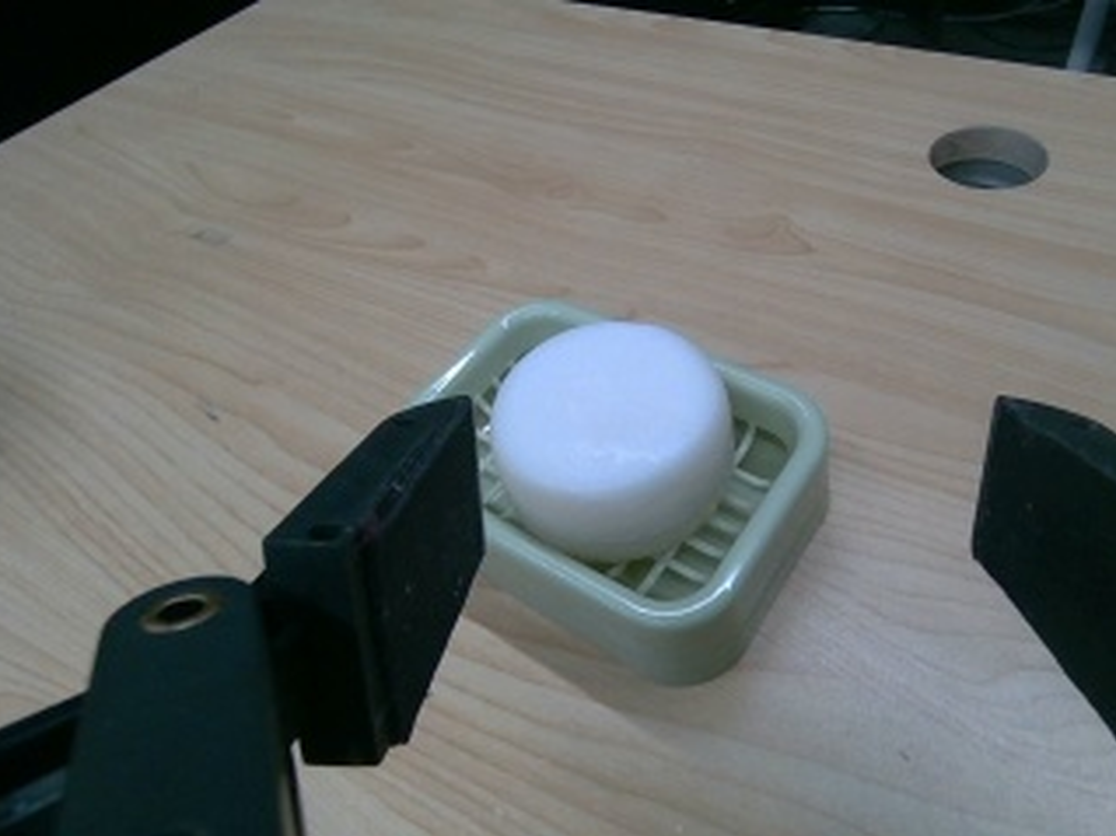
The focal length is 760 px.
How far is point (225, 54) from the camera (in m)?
0.519
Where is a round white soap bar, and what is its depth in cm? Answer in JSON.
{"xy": [613, 431], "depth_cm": 19.4}
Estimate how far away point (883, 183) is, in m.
0.332
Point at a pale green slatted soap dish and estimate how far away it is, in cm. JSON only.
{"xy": [669, 606], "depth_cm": 18.3}
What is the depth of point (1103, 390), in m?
0.248
